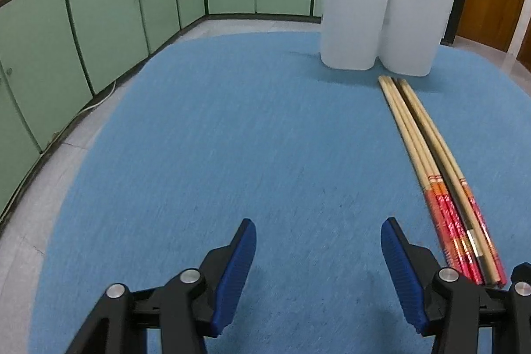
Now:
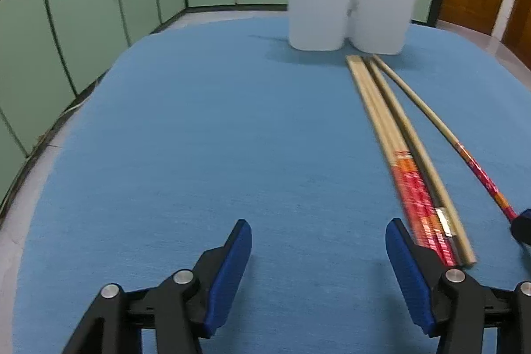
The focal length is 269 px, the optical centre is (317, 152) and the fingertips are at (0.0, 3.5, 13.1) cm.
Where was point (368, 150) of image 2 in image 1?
[401, 172]
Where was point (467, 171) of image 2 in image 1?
[492, 195]
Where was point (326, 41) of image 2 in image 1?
[359, 61]
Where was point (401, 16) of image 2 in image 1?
[432, 38]
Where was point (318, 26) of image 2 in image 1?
[350, 45]
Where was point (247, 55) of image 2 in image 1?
[278, 70]
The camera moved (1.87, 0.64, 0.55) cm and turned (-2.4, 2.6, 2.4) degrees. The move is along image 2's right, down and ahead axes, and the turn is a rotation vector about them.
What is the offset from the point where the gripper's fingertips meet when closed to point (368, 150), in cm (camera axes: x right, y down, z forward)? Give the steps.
Match in image 1: (401, 172)
Lens distortion: too large to triangulate
Depth by eye: about 19.4 cm
Right of the camera = (x - centre x) * depth / focal length = (368 - 317) * 19.4 / 269 = 3.7 cm
Down from the camera = (y - centre y) * depth / focal length = (150 - 152) * 19.4 / 269 = -0.1 cm
From the fingertips = (right, down, depth) - fingertips = (3.7, -0.1, 19.4) - (0.0, 3.5, 13.1) = (3.7, -3.6, 6.3) cm
Would the fingertips close on that exact spot? no
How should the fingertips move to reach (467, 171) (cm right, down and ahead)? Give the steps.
Match in image 1: (492, 195)
Lens distortion: too large to triangulate
Depth by eye: about 18.7 cm
Right of the camera: about 11.8 cm
Down from the camera: about 1.5 cm
From the fingertips = (right, down, depth) - fingertips = (11.8, 1.5, 18.7) - (0.0, 3.5, 13.1) = (11.8, -2.0, 5.6) cm
Would the fingertips close on that exact spot? no
